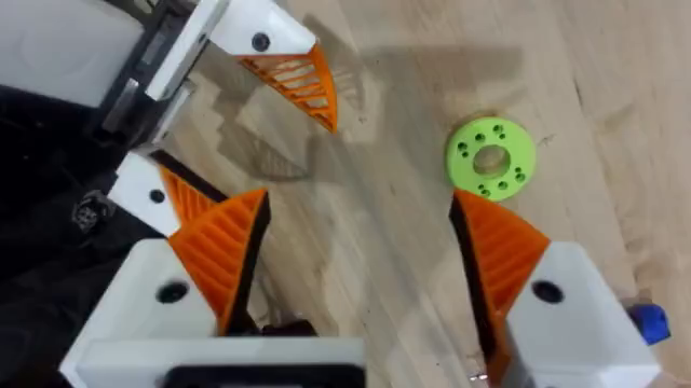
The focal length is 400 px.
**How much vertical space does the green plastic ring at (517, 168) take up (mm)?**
21 millimetres

